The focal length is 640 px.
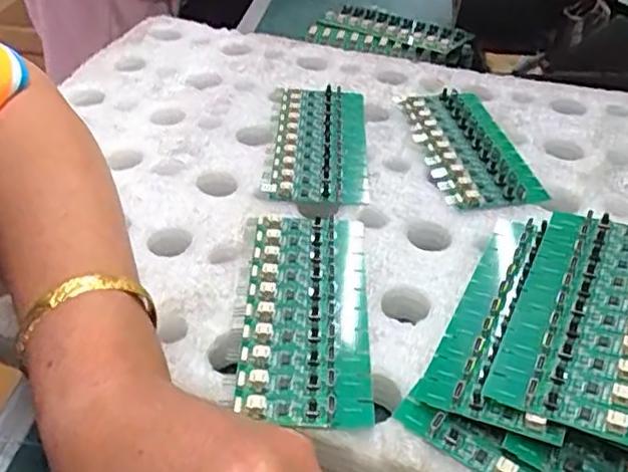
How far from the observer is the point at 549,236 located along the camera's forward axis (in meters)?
0.346

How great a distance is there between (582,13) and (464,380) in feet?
1.364

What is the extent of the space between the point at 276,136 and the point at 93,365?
0.256m

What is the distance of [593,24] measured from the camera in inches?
21.73

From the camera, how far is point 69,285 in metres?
0.248

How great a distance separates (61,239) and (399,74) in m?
0.347

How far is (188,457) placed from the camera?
0.187 meters

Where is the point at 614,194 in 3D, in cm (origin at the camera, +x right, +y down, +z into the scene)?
(19.4, -2.7, 41.2)

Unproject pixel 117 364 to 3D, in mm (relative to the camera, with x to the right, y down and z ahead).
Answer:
(-70, 46, 229)

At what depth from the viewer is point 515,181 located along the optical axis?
16.18 inches

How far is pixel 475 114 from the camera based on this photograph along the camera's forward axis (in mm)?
472

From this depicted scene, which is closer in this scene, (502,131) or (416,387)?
(416,387)

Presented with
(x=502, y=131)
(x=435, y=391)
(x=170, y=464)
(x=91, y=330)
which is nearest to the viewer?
(x=170, y=464)

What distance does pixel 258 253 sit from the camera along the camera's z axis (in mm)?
357

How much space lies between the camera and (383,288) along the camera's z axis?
0.348 m

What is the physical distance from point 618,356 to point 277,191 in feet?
0.701

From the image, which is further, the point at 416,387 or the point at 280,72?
the point at 280,72

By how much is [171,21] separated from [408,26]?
0.224 meters

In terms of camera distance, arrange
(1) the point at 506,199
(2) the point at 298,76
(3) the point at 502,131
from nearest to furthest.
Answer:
(1) the point at 506,199 → (3) the point at 502,131 → (2) the point at 298,76

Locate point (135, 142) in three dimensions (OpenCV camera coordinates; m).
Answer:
(-0.126, -0.066, 0.452)

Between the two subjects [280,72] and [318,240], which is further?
[280,72]

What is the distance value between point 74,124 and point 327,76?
24.6 centimetres

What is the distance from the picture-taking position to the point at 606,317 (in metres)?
0.295
